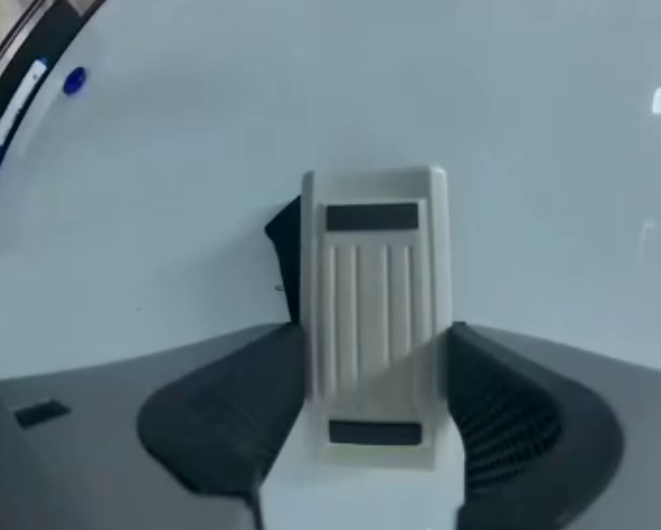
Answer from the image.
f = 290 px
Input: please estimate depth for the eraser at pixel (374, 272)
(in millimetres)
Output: I'd say 113 millimetres.
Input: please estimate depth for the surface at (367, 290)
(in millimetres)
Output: I'd say 114 millimetres.
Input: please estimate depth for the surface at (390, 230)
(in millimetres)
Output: I'd say 113 millimetres.
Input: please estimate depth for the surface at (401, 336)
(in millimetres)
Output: I'd say 111 millimetres.
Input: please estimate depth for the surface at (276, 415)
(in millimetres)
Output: I'd say 109 millimetres.
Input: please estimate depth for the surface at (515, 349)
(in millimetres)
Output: I'd say 78 millimetres.
